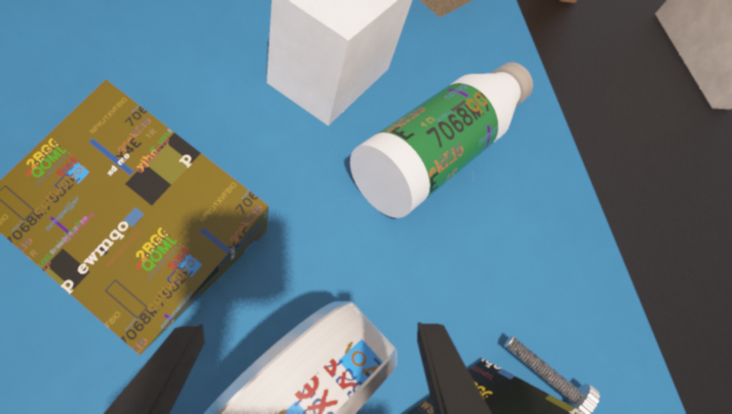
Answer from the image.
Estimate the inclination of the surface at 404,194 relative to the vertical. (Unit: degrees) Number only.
0
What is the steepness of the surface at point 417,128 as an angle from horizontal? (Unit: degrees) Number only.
14
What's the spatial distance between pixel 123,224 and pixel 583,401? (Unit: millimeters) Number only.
251
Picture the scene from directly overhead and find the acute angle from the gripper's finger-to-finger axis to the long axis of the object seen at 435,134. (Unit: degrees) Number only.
44
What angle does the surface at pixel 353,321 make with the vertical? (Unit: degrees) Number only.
47
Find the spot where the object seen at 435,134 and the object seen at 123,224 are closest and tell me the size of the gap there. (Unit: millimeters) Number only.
62
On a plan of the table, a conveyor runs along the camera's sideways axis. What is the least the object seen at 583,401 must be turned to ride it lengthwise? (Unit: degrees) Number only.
39
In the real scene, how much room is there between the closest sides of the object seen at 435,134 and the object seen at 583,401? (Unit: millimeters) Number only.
88
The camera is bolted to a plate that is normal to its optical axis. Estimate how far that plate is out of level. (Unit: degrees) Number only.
33
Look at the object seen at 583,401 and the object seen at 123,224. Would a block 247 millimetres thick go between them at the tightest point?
No.
